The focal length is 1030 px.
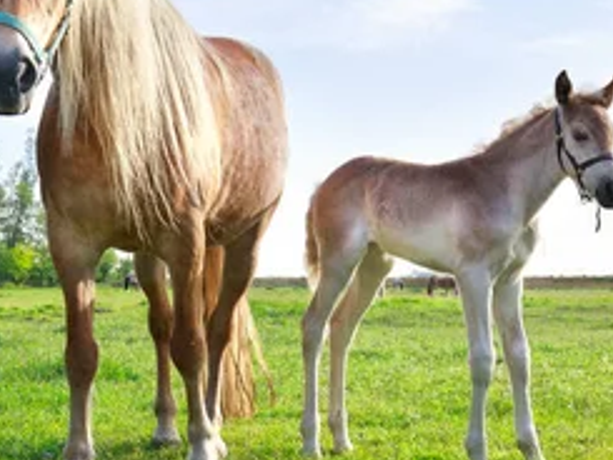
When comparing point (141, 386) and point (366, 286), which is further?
point (141, 386)

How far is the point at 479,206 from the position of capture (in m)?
7.60

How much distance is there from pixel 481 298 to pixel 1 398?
5629 mm

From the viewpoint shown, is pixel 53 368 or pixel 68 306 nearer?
pixel 68 306

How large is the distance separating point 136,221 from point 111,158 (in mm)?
460

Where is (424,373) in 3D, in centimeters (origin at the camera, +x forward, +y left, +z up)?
(1373, -154, -188)

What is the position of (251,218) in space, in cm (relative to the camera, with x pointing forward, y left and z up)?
(822, 44, 9)

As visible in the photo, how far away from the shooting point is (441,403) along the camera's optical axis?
11.0 metres

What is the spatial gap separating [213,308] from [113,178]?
2.29 m

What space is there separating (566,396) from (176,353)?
6217 millimetres

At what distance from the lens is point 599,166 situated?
741cm

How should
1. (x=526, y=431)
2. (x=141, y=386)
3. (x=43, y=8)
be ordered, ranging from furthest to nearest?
1. (x=141, y=386)
2. (x=526, y=431)
3. (x=43, y=8)

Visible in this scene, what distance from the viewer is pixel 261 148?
26.8ft

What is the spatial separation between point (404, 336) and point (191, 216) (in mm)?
15713

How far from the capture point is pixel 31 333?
20.8 metres

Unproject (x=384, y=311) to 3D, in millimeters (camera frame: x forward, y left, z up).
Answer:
(31236, -2322, -2419)

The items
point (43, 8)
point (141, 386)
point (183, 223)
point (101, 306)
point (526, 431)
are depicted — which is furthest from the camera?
point (101, 306)

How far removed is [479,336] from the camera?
297 inches

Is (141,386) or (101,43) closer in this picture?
(101,43)

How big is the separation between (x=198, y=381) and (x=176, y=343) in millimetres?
306

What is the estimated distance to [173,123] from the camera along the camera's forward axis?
6.51 meters

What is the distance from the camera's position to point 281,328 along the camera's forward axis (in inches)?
928

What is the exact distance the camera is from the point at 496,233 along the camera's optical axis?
751 centimetres
